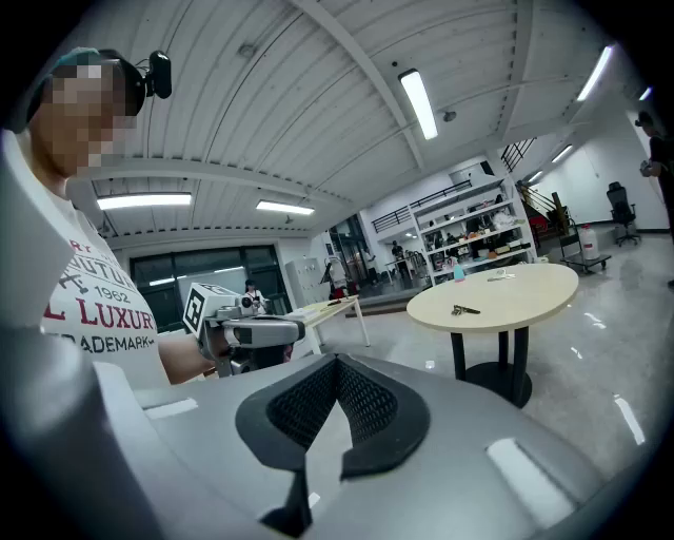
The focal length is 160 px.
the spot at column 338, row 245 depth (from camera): 5.0 m
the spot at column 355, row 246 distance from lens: 5.1 m
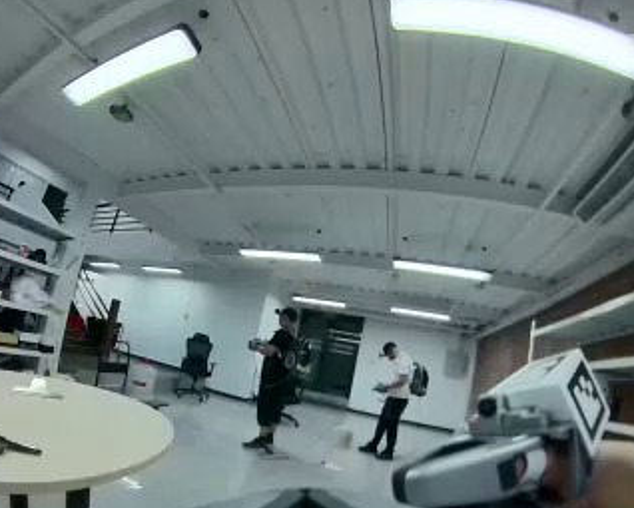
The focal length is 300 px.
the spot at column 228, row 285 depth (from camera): 5.4 m
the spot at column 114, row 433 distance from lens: 0.6 m
